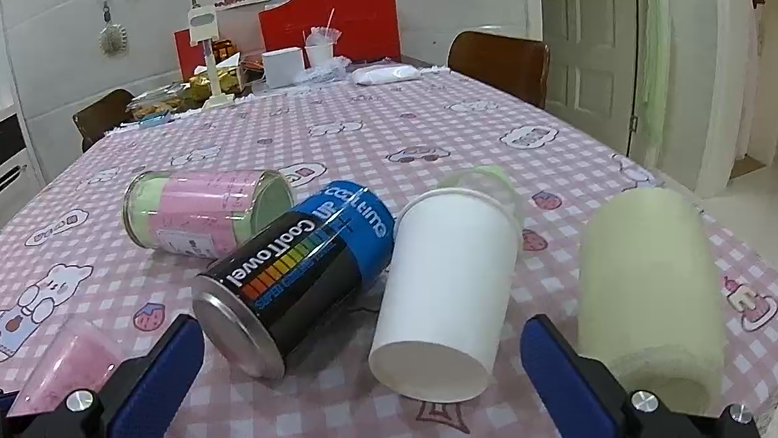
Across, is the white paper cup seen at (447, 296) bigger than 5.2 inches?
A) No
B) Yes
A
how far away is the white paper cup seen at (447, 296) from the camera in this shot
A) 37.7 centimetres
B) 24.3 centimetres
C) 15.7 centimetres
C
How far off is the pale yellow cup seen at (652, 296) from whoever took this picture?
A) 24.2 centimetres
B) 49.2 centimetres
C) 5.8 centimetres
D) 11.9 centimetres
D
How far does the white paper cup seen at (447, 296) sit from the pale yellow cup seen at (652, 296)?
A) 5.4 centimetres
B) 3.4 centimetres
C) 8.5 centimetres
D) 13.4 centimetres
C
